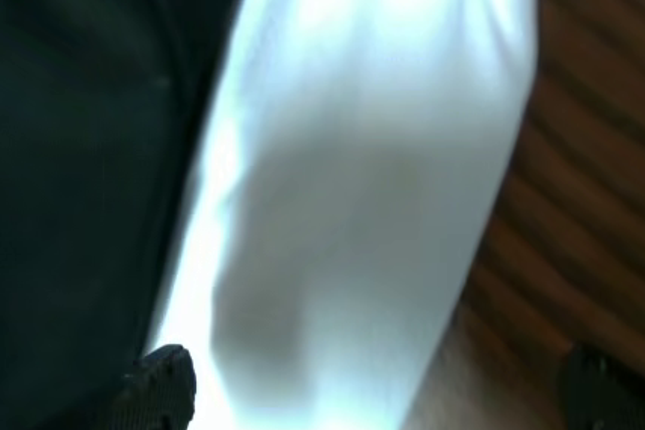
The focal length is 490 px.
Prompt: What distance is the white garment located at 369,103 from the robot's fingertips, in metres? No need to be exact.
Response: 0.05 m.

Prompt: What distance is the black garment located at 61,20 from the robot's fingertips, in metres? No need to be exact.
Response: 0.10 m.

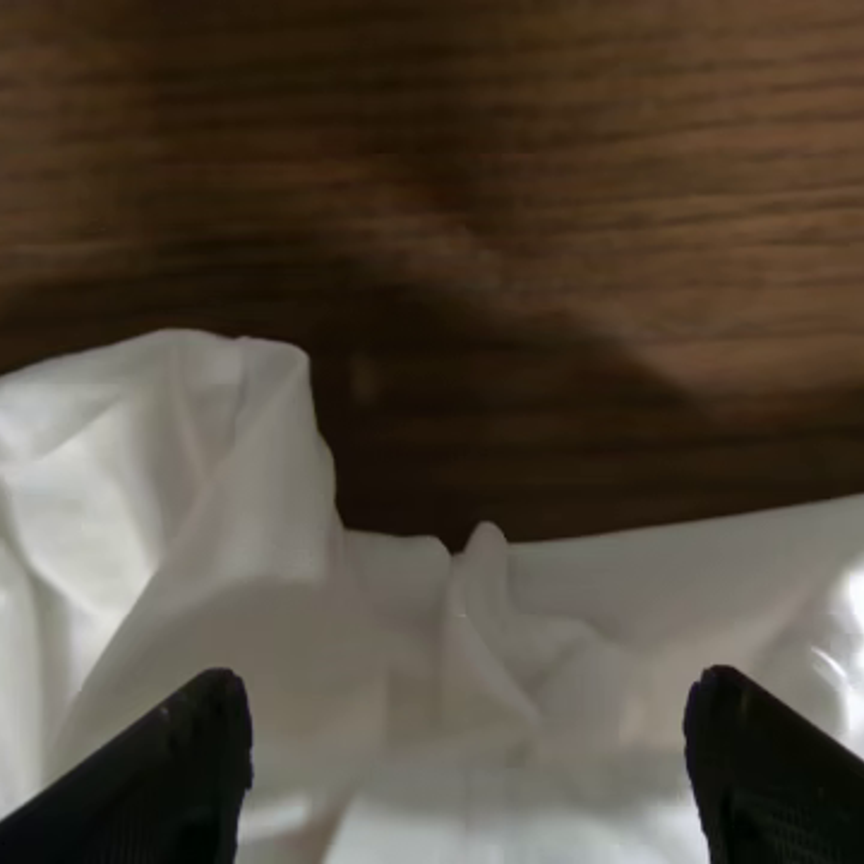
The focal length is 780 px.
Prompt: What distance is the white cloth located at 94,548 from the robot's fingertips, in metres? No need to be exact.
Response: 0.09 m.

